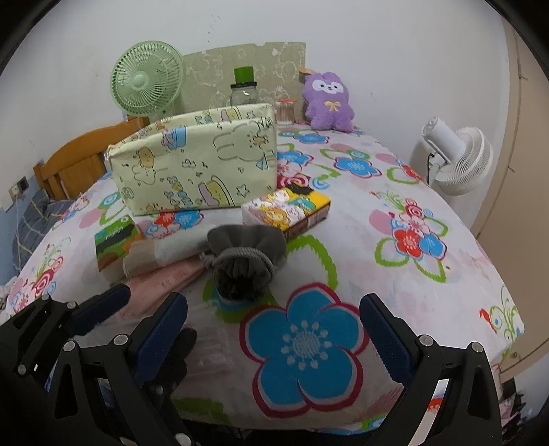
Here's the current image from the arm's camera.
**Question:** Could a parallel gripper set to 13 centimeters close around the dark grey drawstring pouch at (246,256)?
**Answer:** Yes.

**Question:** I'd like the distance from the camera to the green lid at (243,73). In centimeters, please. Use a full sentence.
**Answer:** The green lid at (243,73) is at a depth of 42.3 centimeters.

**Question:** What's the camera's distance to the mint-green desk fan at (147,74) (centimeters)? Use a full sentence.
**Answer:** The mint-green desk fan at (147,74) has a depth from the camera of 32.4 centimeters.

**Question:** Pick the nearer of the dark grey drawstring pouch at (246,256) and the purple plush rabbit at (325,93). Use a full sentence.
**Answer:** Comparing the dark grey drawstring pouch at (246,256) with the purple plush rabbit at (325,93), the nearer to the camera is the dark grey drawstring pouch.

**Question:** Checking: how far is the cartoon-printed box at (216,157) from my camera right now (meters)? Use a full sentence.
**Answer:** The cartoon-printed box at (216,157) has a depth from the camera of 0.190 meters.

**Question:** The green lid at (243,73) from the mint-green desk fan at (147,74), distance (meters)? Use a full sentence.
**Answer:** The actual distance between the green lid at (243,73) and the mint-green desk fan at (147,74) is close to 0.243 meters.

